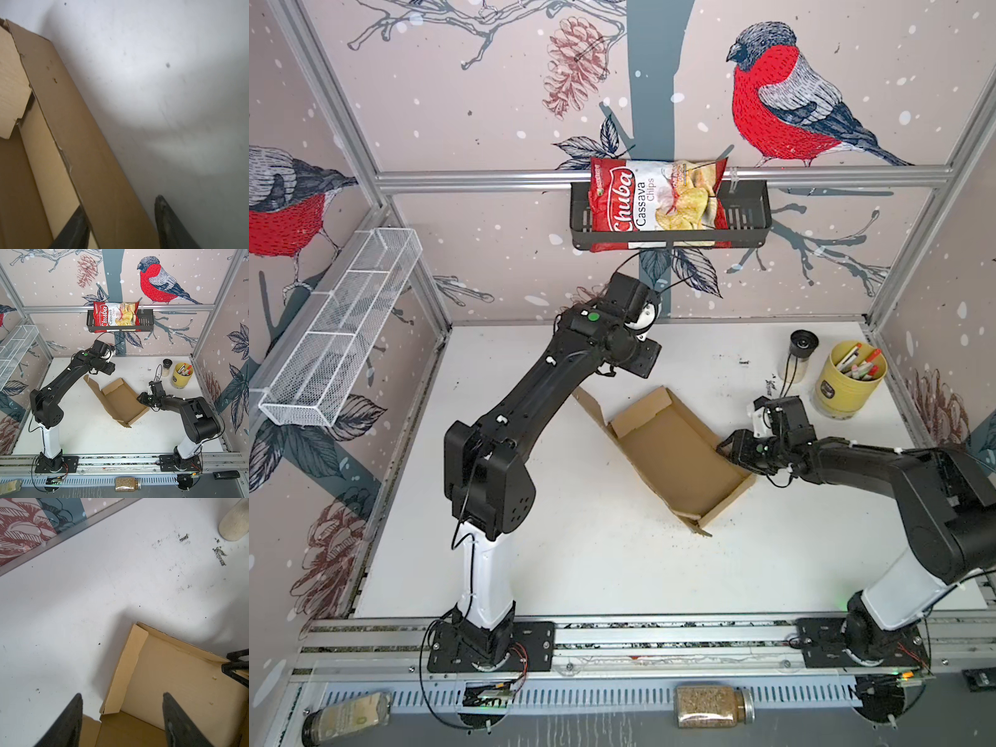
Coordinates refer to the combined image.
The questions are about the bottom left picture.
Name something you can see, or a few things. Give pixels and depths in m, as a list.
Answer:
- jar (237,521): 0.296 m
- box (181,681): 0.293 m

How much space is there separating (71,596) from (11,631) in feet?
0.500

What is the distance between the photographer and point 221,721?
288 mm

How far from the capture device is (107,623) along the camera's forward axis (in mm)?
311

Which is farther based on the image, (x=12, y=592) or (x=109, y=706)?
(x=12, y=592)

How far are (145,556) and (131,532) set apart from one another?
68mm

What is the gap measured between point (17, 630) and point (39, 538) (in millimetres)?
219

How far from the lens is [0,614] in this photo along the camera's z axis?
0.310 metres

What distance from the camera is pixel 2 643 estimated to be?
0.302 m

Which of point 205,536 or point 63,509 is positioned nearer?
point 63,509

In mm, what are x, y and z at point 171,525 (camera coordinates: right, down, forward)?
(115, -222, 342)

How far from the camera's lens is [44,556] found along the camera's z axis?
32.8 cm

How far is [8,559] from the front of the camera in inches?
13.53

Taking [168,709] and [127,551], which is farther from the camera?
[127,551]

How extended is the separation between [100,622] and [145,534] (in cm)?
22.9

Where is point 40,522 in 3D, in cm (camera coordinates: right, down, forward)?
(-19.5, -21.6, 31.5)

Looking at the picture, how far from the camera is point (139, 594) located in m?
0.320

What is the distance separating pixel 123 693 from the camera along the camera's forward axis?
27.7 cm
